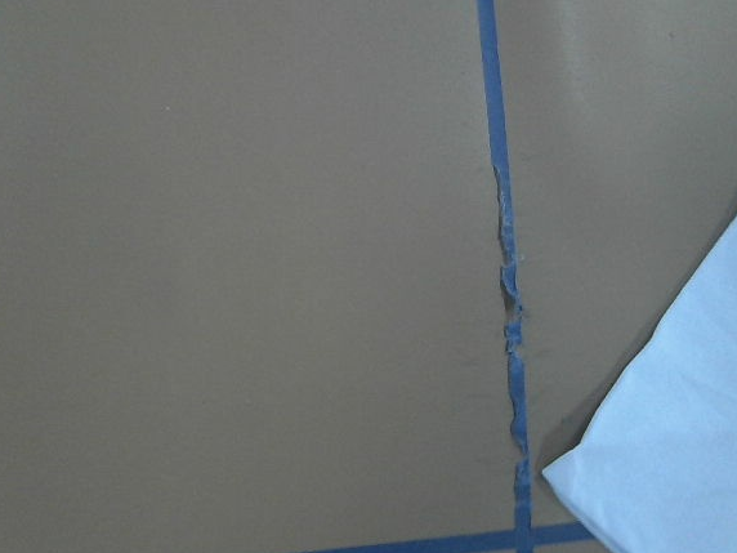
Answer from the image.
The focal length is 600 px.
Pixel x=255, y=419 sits 12.0 inches from the camera.
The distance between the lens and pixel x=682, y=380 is 13.5 inches.
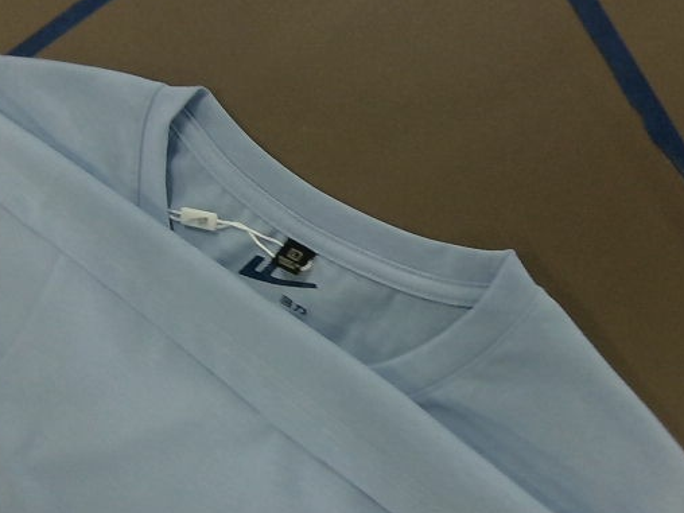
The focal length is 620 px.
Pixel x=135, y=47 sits 11.9 inches from the camera.
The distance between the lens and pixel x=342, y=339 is 10.9 inches.
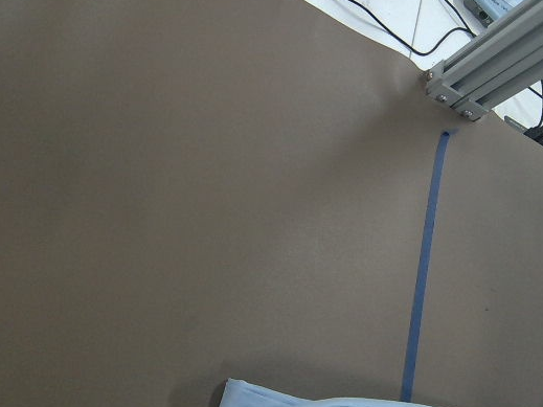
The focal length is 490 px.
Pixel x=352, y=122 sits 17.2 inches from the camera.
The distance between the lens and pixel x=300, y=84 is 16.8 inches.
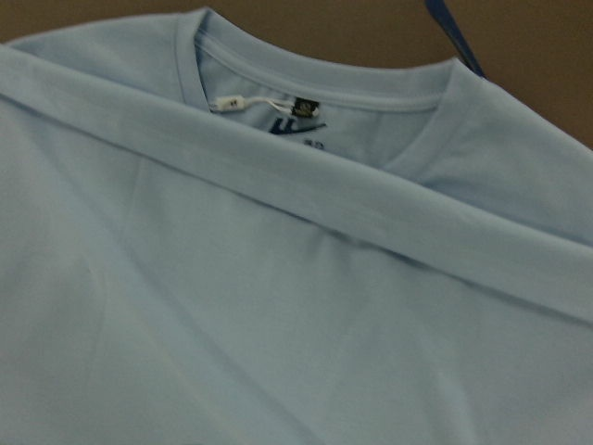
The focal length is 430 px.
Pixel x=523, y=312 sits 10.3 inches from the camera.
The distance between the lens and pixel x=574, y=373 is 10.1 inches.
